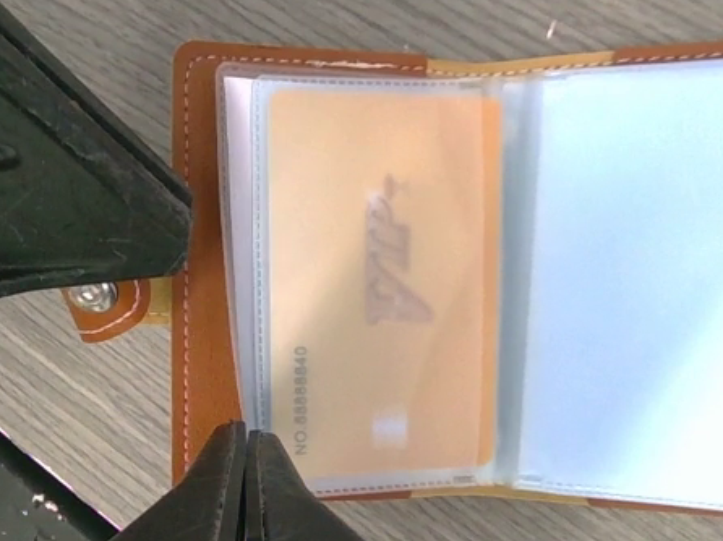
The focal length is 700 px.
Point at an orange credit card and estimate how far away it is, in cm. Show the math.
Position in the image: (383, 156)
Edges: (381, 86), (381, 485)
Size in pixels = 485 − 86 = 399 px
Physical size ≈ 9.0 cm
Depth = focal length × physical size / size in pixels = 700 × 9.0 / 399 = 15.8 cm
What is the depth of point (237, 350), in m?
0.161
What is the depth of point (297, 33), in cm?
17.8
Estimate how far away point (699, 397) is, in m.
0.153
